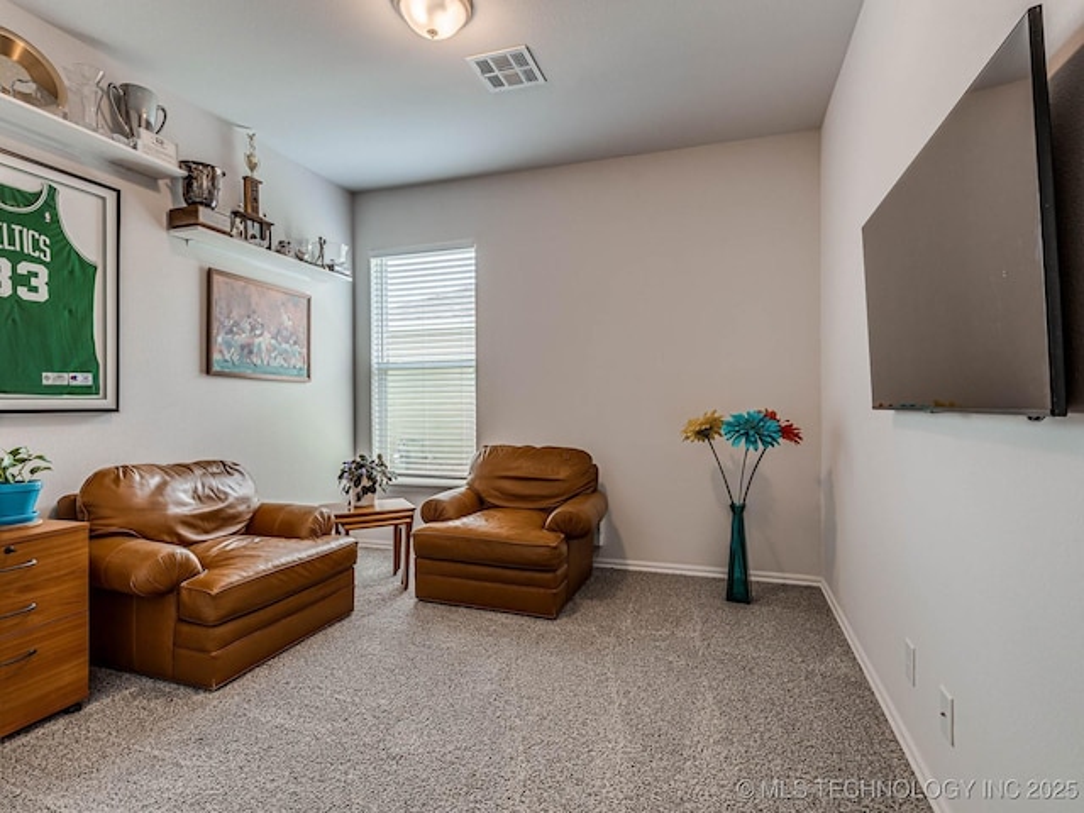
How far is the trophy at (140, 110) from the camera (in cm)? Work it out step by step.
Opposite edges: (110, 110), (167, 110)
Physical span ≈ 28.6 cm
Span in pixels = 167 - 110 = 57 px
Focal length ≈ 560 px
Distance = focal length * physical span / span in pixels = 560 * 28.6 / 57 = 281.0 cm
